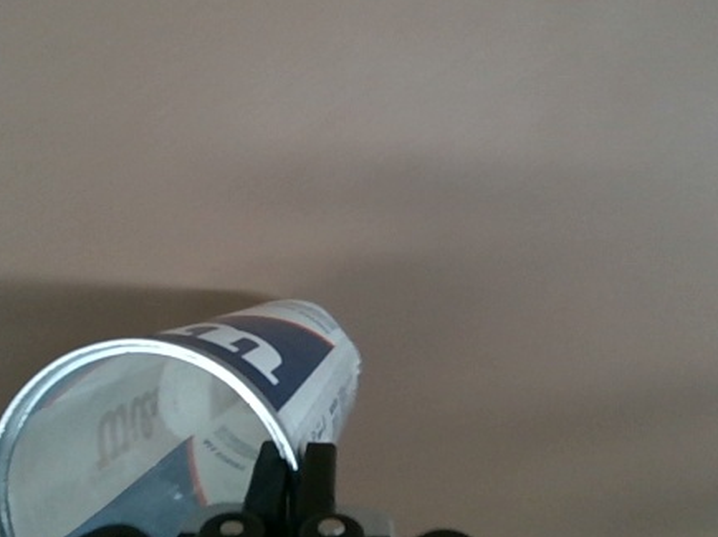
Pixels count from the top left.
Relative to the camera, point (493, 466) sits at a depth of 17.8 in.
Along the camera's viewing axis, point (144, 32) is 12.2 in out.
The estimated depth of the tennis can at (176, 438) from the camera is 8.9 in.
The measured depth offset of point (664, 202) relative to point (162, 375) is 9.2 in.
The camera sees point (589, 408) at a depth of 18.8 in.
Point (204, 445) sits 9.3 in from the camera.
